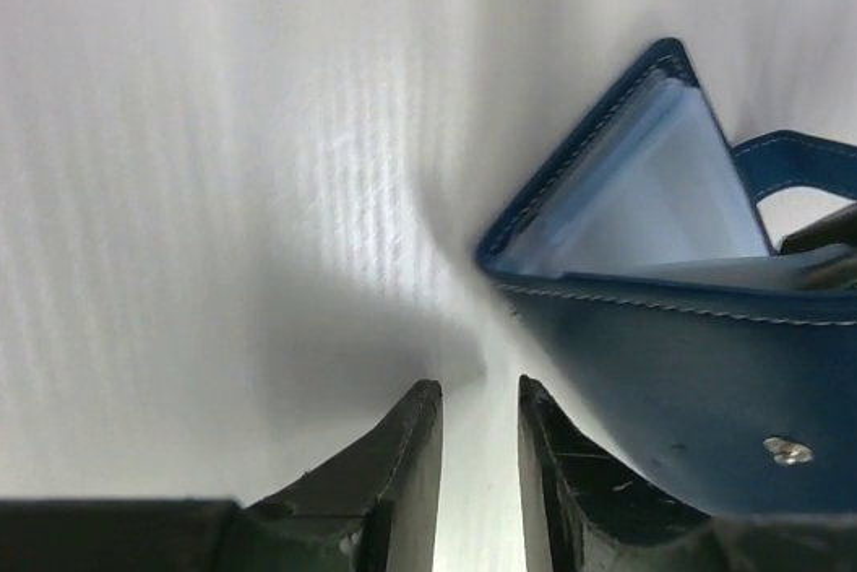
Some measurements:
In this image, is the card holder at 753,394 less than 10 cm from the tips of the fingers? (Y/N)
Y
